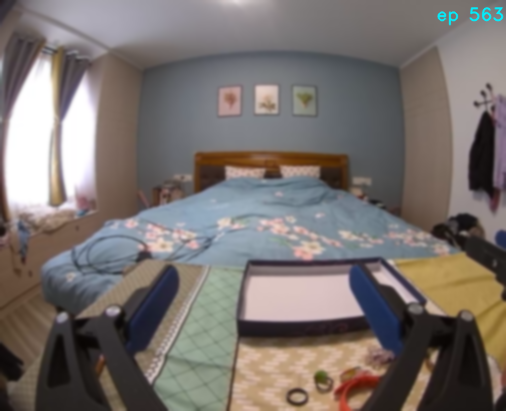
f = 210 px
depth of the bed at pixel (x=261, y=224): 90 cm
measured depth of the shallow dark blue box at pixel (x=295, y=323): 24 cm
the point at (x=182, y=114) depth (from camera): 247 cm
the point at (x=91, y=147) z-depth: 181 cm
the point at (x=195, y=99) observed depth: 242 cm
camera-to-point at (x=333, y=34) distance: 163 cm
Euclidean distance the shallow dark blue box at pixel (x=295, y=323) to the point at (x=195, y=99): 276 cm
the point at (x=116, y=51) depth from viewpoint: 166 cm
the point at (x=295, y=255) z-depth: 63 cm
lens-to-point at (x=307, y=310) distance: 30 cm
